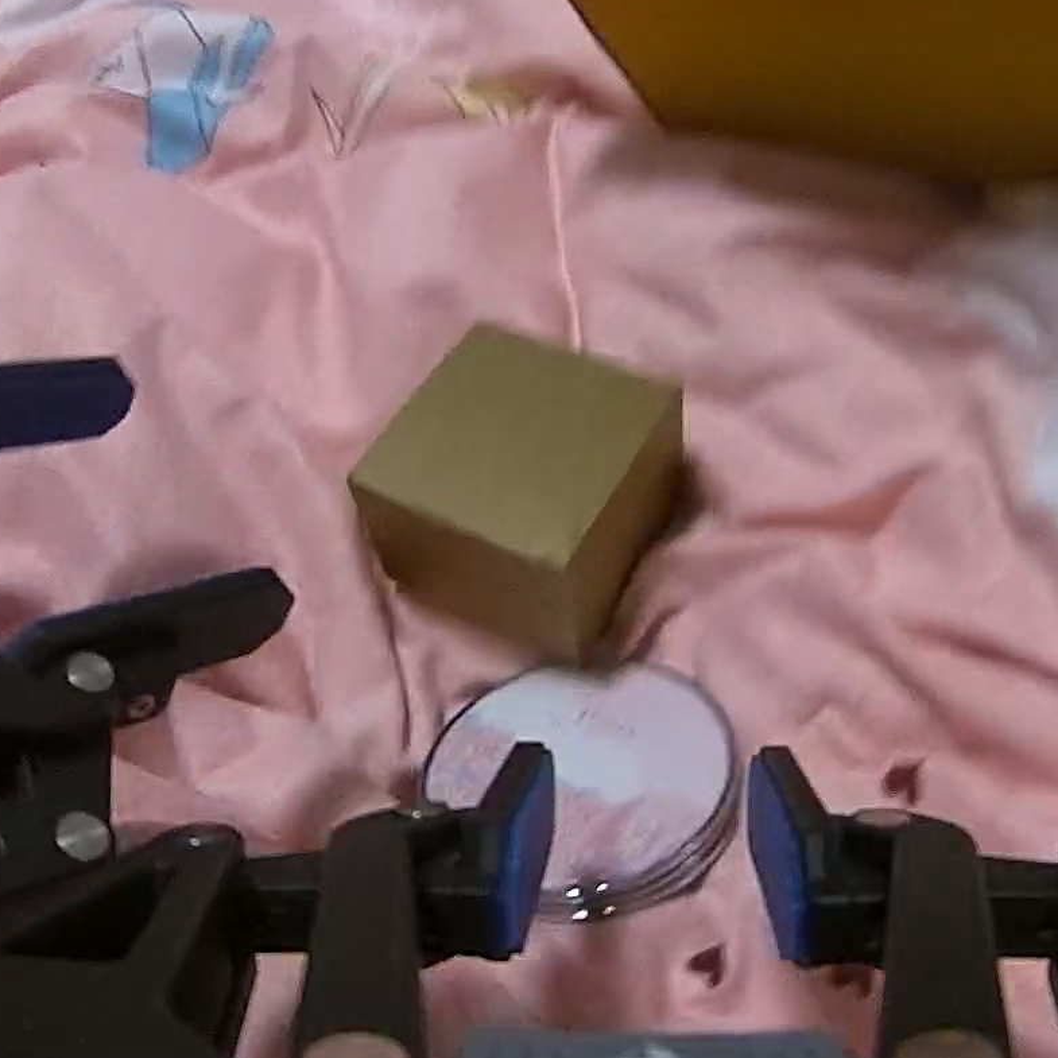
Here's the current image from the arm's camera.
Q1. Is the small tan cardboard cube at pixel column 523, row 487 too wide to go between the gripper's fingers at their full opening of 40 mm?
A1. Yes.

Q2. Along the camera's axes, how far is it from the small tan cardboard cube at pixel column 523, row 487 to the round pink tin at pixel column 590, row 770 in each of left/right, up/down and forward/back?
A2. Right 15 mm; down 62 mm; back 4 mm.

